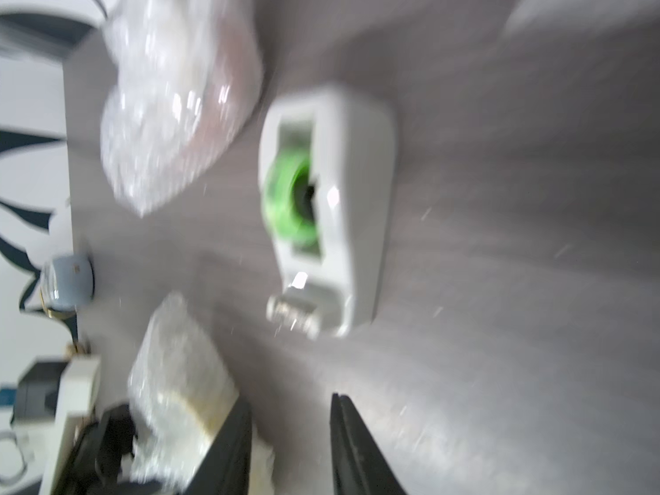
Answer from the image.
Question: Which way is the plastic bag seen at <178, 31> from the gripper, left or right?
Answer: left

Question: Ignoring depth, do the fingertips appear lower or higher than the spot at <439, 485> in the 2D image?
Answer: higher

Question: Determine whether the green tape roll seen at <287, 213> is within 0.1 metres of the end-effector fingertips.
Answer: yes

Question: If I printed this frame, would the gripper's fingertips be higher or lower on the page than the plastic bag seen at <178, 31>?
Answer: lower

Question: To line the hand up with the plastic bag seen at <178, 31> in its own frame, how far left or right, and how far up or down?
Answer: left 7.0 centimetres and up 11.0 centimetres

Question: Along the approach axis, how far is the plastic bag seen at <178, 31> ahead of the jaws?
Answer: 13.2 centimetres

